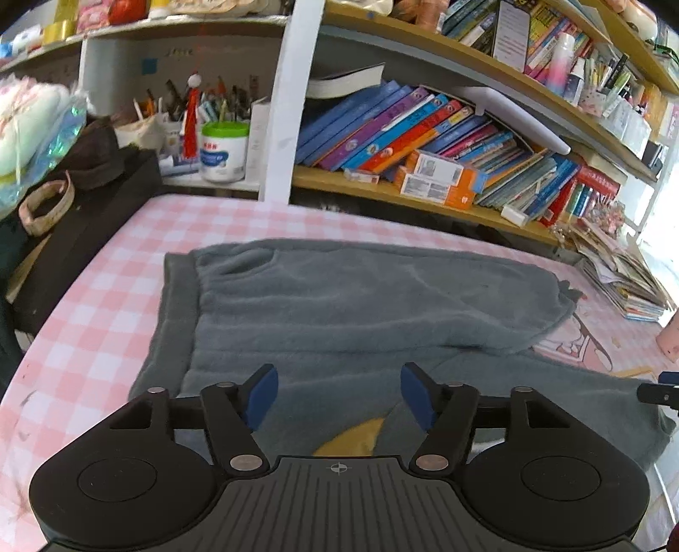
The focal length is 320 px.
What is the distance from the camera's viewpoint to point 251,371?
0.703 feet

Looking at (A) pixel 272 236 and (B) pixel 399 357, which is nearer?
(B) pixel 399 357

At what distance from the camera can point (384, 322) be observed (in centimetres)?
28.5

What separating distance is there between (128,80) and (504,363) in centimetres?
88.0

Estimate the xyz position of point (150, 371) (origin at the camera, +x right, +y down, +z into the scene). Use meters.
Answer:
(-0.129, 0.053, 0.185)

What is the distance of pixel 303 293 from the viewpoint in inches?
12.08

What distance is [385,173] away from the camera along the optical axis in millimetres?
560

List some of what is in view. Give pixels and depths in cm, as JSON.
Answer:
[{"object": "pink checked table cover", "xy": [106, 306], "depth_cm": 24.6}, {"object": "dark bag", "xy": [85, 212], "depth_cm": 29.2}]

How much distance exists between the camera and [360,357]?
25.0 cm

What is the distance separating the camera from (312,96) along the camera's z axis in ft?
1.389

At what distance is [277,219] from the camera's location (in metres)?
0.444

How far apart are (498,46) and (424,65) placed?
0.207 metres

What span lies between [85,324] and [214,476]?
10.53 inches

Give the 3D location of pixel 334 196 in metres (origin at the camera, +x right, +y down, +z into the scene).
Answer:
(-0.010, -0.184, 0.583)

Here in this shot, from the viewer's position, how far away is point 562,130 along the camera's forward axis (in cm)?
59.7

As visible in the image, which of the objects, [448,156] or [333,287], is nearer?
[333,287]

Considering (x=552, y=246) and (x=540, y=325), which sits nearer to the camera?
(x=540, y=325)

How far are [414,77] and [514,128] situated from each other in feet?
0.816
